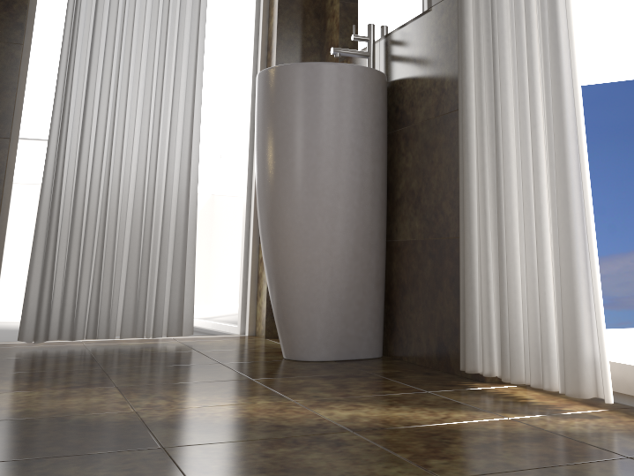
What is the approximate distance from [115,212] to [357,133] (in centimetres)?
104

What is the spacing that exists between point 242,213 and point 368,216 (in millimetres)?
1096

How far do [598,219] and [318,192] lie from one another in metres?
14.6

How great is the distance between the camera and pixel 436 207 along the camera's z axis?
7.53ft

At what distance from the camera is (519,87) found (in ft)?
5.92

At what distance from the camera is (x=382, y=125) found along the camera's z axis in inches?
98.1

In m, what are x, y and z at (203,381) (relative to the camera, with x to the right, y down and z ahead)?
(-0.28, 0.34, 2.09)

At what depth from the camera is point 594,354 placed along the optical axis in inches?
65.3

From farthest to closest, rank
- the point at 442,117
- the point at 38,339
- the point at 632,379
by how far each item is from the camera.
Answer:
the point at 38,339, the point at 442,117, the point at 632,379

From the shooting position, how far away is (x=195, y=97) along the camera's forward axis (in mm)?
3081

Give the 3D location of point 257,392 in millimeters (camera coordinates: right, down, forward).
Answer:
(-134, 341, 1930)

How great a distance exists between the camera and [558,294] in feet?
5.59

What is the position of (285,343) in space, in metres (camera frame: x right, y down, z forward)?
(-0.09, 0.31, 2.52)

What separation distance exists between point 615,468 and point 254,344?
1.84 metres

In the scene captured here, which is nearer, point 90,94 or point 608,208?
point 90,94

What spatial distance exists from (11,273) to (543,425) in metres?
4.34

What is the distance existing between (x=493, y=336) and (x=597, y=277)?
1.27 ft

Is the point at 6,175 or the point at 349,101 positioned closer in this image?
the point at 349,101

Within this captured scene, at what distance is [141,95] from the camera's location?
301 centimetres

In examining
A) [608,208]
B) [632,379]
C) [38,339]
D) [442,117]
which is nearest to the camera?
[632,379]

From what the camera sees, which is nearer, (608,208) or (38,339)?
(38,339)

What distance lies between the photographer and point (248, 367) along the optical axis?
235 cm

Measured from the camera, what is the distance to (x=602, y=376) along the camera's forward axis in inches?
63.3
